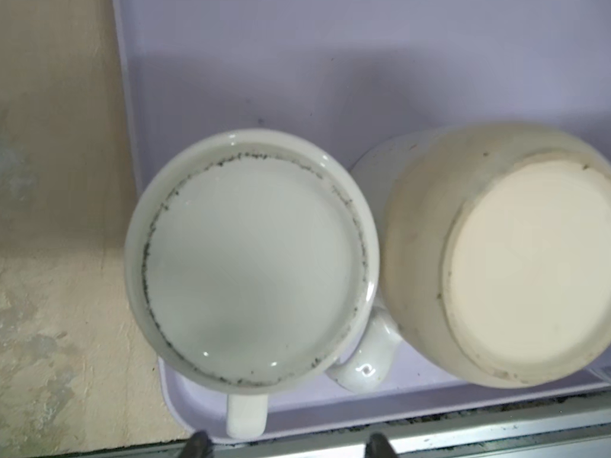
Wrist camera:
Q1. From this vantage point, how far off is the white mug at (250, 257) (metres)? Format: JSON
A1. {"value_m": 0.122}

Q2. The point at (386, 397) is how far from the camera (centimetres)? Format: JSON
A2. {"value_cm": 22.5}

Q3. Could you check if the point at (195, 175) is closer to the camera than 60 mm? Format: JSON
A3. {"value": false}

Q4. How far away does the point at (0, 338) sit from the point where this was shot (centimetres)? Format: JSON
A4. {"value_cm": 19.3}

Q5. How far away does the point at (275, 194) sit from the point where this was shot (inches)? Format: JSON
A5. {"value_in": 4.7}

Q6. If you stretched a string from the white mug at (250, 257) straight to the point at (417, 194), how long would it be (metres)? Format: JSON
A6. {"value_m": 0.057}

